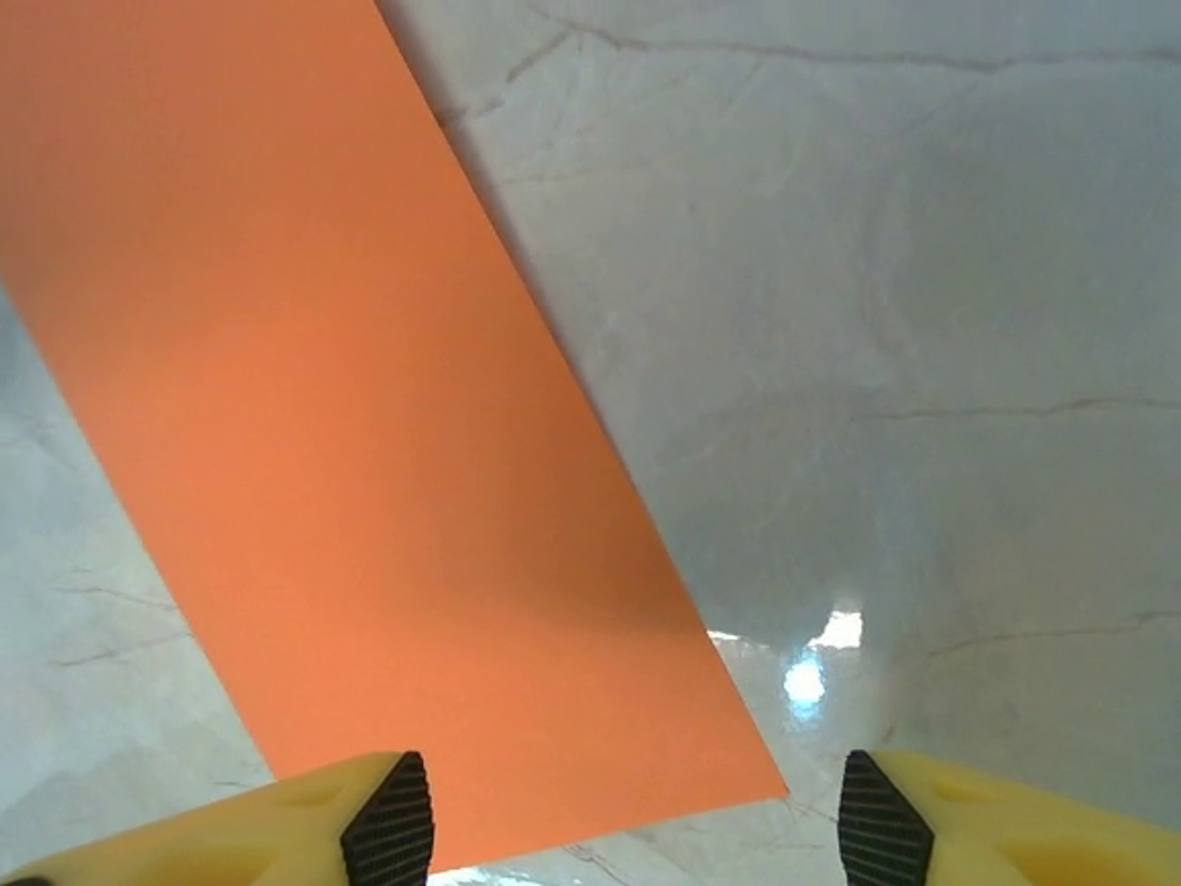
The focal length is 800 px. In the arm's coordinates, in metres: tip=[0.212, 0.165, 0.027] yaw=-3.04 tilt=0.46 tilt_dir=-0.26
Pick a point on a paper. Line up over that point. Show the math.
Paper: pixel (326, 406)
Spot straight below the gripper: (695, 704)
Offset right in the picture: about -0.059 m
Offset up in the picture: about 0.038 m
Picture right, in the arm's axes = (cos(yaw), sin(yaw)) = (cos(-3.04), sin(-3.04)) = (-0.995, -0.101)
Picture up, in the arm's axes = (-sin(yaw), cos(yaw)) = (0.101, -0.995)
Move = offset right * picture right + offset up * picture up = -0.059 * (-0.995, -0.101) + 0.038 * (0.101, -0.995) = (0.063, -0.032) m
New position = tip + move = (0.212, 0.165) + (0.063, -0.032) = (0.275, 0.133) m
Distance to move = sqrt(0.063^2 + (-0.032)^2) = 0.071 m
Lined up before moving (within 0.02 m)? 0.071 >= 0.02, so no
